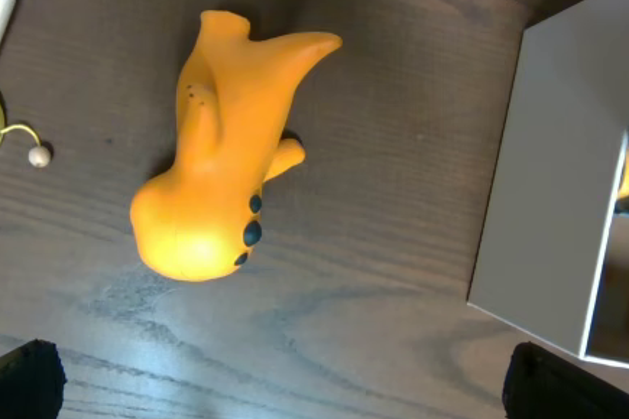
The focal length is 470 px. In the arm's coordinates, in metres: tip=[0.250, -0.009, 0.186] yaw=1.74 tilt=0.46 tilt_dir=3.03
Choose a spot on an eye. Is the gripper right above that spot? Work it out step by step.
Eye: at (252, 230)
Where the gripper would land: (235, 264)
Gap right in the image ≈ 0.008 m
Gap up in the image ≈ 0.017 m
Image right, in the arm's axes = (cos(yaw), sin(yaw)) = (cos(1.74), sin(1.74)) = (-0.168, 0.986)
Image up, in the arm's axes = (-sin(yaw), cos(yaw)) = (-0.986, -0.168)
Move = gap right × image right + gap up × image up = 0.008 × (-0.168, 0.986) + 0.017 × (-0.986, -0.168) = (-0.018, 0.005) m
Goal = tip + move = (0.250, -0.009) + (-0.018, 0.005) = (0.232, -0.004) m
Length of the move = √((-0.018)² + 0.005²) = 0.019 m
Lined up (within 0.02 m)? 0.019 < 0.02, so yes
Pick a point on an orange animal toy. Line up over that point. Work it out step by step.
Orange animal toy: at (197, 202)
Where the gripper would land: (235, 264)
Gap right in the image ≈ -0.019 m
Gap up in the image ≈ 0.031 m
Image right, in the arm's axes = (cos(yaw), sin(yaw)) = (cos(1.74), sin(1.74)) = (-0.168, 0.986)
Image up, in the arm's axes = (-sin(yaw), cos(yaw)) = (-0.986, -0.168)
Move = gap right × image right + gap up × image up = -0.019 × (-0.168, 0.986) + 0.031 × (-0.986, -0.168) = (-0.027, -0.024) m
Goal = tip + move = (0.250, -0.009) + (-0.027, -0.024) = (0.223, -0.033) m
Length of the move = √((-0.027)² + (-0.024)²) = 0.036 m
Already lined up (within 0.02 m)? 0.036 ≥ 0.02, so no
